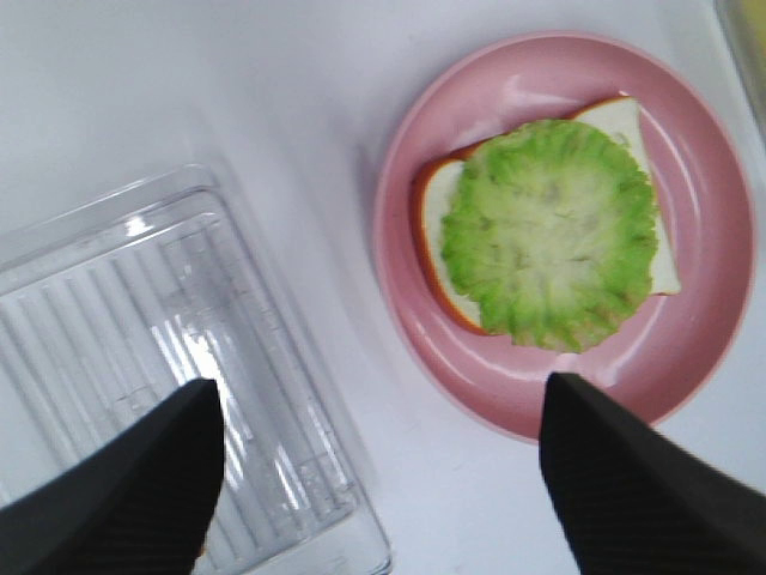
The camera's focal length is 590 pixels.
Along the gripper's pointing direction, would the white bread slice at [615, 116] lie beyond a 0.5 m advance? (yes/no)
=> No.
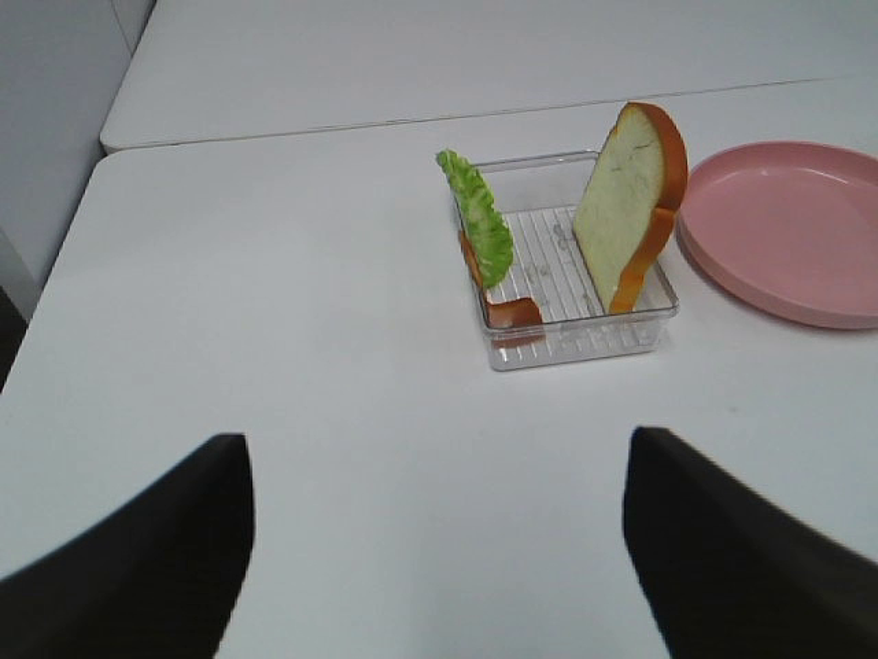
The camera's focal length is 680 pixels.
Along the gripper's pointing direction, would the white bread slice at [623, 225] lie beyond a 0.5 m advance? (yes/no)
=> No.
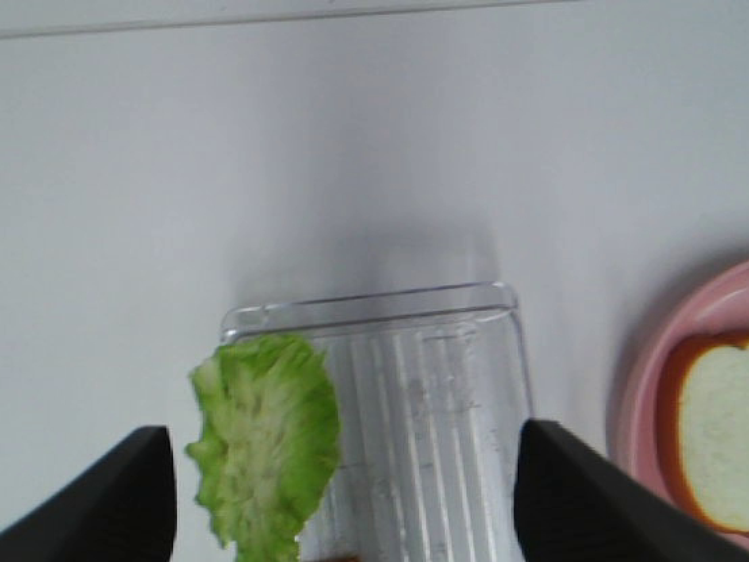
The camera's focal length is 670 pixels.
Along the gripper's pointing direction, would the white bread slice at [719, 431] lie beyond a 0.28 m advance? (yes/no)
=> No.
